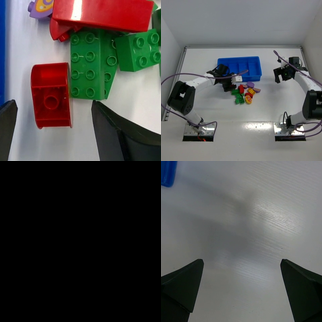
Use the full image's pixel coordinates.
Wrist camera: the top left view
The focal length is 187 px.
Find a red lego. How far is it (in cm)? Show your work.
Pixel: (50, 95)
Opposite edges: (48, 64), (53, 126)
Apparent size = sqrt((53 - 48)^2 + (126 - 64)^2) = 62 px
True size ≈ 5.7 cm
Depth = focal length * true size / apparent size = 187 * 5.7 / 62 = 17.2 cm
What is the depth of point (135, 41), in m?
0.152
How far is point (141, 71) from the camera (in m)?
0.186
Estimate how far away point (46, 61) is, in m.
0.195
